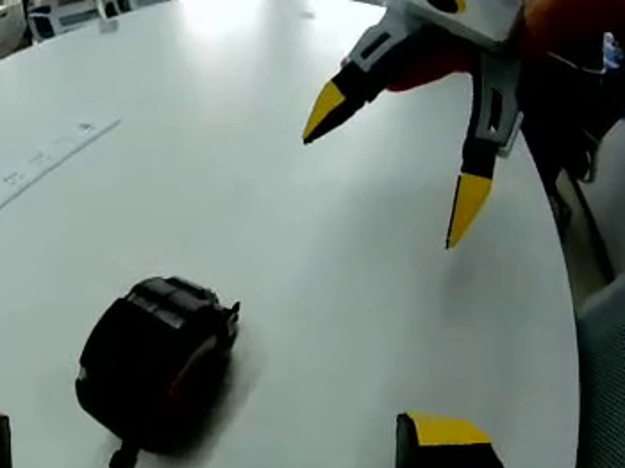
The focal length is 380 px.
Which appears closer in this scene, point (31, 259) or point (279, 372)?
point (279, 372)

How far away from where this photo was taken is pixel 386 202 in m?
0.378

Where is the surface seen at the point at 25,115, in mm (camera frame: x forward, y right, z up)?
(429, -420, 186)

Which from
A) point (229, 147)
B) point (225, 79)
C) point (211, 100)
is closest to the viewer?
point (229, 147)

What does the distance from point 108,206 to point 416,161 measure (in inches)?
13.91

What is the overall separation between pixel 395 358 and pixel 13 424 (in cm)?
25.6

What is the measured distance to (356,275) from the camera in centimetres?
29.9

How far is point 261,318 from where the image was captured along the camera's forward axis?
25.6 centimetres

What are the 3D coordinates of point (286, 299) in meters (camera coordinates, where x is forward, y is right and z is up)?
(0.271, -0.018, -0.047)

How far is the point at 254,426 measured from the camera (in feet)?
0.656

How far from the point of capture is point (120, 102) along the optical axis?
0.474 m

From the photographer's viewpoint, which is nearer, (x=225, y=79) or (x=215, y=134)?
(x=215, y=134)

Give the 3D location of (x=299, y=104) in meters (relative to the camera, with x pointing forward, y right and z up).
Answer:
(0.524, -0.014, 0.185)

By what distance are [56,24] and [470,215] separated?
322.4cm

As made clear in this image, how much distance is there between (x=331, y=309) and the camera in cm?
27.1

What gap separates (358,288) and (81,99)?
496 mm

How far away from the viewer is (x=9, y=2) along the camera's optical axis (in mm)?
2082

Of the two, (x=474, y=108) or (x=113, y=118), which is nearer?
(x=474, y=108)

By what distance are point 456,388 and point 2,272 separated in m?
0.365

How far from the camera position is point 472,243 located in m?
0.355

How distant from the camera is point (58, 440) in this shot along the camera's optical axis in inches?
6.33

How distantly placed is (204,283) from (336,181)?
0.185 metres

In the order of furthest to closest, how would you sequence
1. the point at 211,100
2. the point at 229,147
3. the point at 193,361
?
the point at 211,100 > the point at 229,147 > the point at 193,361
